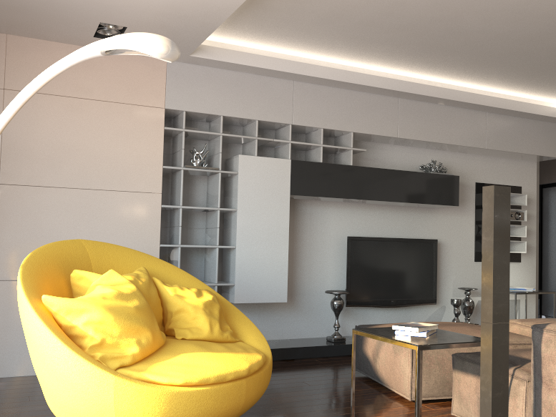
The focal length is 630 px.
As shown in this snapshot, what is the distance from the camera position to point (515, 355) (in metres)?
3.25

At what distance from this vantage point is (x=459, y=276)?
6846 millimetres

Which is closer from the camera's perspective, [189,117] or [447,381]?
[447,381]

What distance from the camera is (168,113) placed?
18.0 ft

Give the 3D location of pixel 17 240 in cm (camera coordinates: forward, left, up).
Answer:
(483, 189, -24)

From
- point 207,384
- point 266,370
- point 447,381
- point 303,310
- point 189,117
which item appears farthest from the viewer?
point 303,310

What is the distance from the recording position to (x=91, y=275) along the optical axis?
345cm

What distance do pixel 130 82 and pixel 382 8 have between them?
209cm

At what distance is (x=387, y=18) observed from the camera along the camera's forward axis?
461 centimetres

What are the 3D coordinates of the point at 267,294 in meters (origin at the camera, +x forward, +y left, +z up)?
(5.55, 0.09, -0.75)

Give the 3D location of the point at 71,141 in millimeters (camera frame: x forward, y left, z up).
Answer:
(4999, 1563, 506)

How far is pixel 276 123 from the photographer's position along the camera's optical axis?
5703 mm

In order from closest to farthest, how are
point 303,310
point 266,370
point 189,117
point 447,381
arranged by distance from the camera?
point 266,370 → point 447,381 → point 189,117 → point 303,310

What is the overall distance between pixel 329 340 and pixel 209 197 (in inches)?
68.2

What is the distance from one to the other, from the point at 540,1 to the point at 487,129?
8.55ft

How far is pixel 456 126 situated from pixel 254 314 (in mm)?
2829

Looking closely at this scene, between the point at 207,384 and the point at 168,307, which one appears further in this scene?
the point at 168,307

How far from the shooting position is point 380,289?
6.29 m

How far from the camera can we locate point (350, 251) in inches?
243

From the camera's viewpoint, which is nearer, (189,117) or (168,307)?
(168,307)

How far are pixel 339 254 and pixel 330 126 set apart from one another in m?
1.30

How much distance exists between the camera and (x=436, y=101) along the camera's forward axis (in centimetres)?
629

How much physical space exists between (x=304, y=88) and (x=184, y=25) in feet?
5.26
